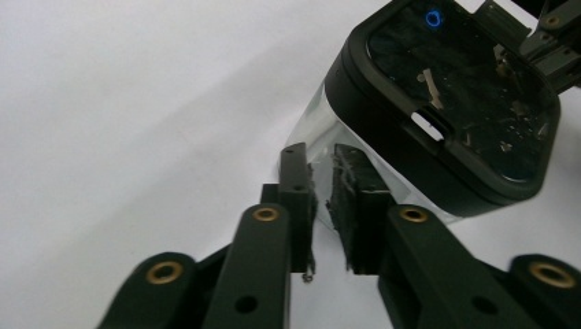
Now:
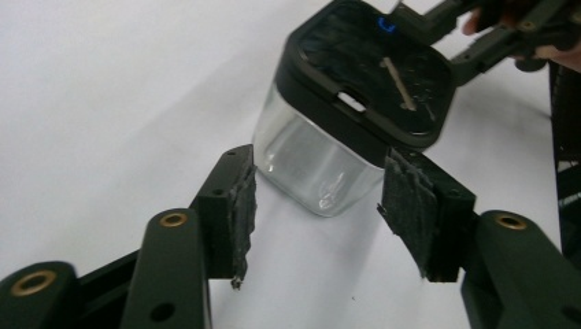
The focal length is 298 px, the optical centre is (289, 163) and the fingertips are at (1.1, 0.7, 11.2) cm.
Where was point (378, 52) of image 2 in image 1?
[463, 62]
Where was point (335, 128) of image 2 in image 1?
[398, 156]
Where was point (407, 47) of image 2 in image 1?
[497, 58]
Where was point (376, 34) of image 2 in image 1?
[460, 39]
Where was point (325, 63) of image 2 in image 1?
[398, 72]
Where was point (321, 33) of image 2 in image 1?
[394, 31]
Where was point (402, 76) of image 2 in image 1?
[494, 98]
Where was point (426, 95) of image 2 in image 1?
[525, 126]
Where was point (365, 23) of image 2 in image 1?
[447, 24]
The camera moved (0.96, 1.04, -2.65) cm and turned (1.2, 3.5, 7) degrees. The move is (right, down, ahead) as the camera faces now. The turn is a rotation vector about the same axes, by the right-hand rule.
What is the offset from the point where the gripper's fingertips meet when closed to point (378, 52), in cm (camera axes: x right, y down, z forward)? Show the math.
Same point in image 1: (463, 62)
Lens distortion: small
With the camera's turn undone = (463, 62) rotated by (-1.2, -3.5, -7) degrees = (426, 53)
Disparity in x = 426 − 378 = 48 px
Pixels from centre = 426 − 289 = 137 px
Depth = (focal length × move right − pixels from centre × move ahead) / disparity = (298 × 0.96 − 137 × (-2.65)) / 48 = (286.08 − (-363.05)) / 48 = 649.13 / 48 = 13.5 cm
Right of the camera = (x − centre x) × depth / focal length = (378 − 289) × 13.5 / 298 = 4.0 cm
Down from the camera = (y − centre y) × depth / focal length = (52 − 163) × 13.5 / 298 = -5.0 cm
Offset = (right, down, depth) − fingertips = (4.0, -5.0, 13.5) − (1.1, 0.7, 11.2) = (2.9, -5.7, 2.3) cm
If I closed now, would that point be between the fingertips? no
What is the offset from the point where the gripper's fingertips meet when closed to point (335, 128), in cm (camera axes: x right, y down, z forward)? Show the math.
Same point in image 1: (398, 156)
Lens distortion: small
With the camera's turn undone = (398, 156) rotated by (-1.2, -3.5, -7) degrees = (377, 150)
Disparity in x = 377 − 335 = 42 px
Pixels from centre = 377 − 289 = 88 px
Depth = (focal length × move right − pixels from centre × move ahead) / disparity = (298 × 0.96 − 88 × (-2.65)) / 42 = (286.08 − (-233.2)) / 42 = 519.28 / 42 = 12.4 cm
Right of the camera = (x − centre x) × depth / focal length = (335 − 289) × 12.4 / 298 = 1.9 cm
Down from the camera = (y − centre y) × depth / focal length = (128 − 163) × 12.4 / 298 = -1.5 cm
Offset = (right, down, depth) − fingertips = (1.9, -1.5, 12.4) − (1.1, 0.7, 11.2) = (0.8, -2.2, 1.2) cm
If I closed now, would that point be between the fingertips? no
